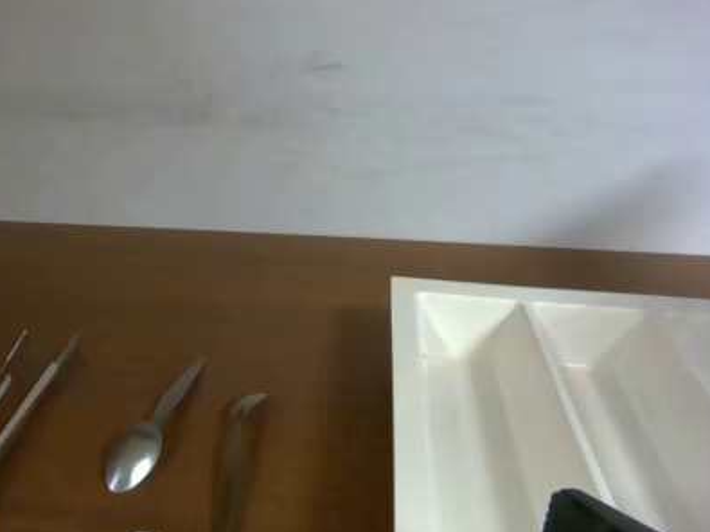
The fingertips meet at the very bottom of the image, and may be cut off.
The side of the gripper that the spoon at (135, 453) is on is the left.
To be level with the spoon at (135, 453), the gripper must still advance 8 in.
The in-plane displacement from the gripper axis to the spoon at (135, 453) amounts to 3 in to the left and 6 in down.
